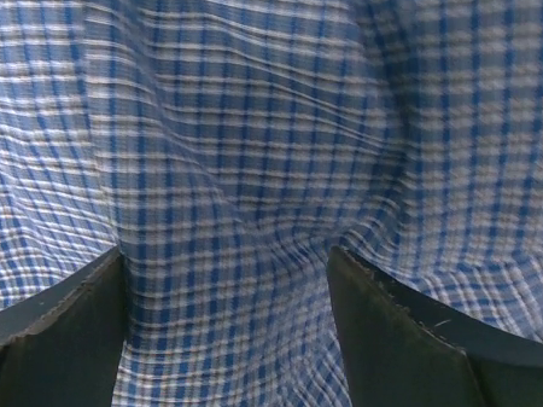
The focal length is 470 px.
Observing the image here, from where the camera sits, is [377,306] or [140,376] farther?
[140,376]

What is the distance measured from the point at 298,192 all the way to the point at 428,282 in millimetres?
60

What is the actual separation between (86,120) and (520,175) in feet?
0.46

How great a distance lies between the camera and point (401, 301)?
3.91 inches

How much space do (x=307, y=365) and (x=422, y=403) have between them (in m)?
0.12

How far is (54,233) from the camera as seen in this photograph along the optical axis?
6.78 inches

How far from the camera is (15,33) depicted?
13.3cm

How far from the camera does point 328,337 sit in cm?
19.3

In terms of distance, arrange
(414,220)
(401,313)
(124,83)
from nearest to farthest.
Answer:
(401,313)
(124,83)
(414,220)

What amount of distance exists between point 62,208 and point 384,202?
0.12 meters

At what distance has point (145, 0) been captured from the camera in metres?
0.14

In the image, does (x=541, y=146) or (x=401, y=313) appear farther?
(x=541, y=146)

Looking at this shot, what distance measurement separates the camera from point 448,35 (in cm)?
14.5

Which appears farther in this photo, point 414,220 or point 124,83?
point 414,220

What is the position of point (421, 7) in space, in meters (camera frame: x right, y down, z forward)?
(0.045, -0.058, 0.144)

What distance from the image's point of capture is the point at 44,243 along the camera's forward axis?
17.7cm

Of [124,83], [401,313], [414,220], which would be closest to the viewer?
[401,313]

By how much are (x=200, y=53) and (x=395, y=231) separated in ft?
0.31

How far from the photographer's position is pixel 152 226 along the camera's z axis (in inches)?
5.59

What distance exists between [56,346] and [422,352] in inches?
2.54

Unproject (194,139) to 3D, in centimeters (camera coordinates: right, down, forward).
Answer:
(-2.5, -2.1, 15.4)

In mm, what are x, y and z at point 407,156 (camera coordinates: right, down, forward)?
(47, -16, 167)

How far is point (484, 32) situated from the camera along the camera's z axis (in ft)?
0.47
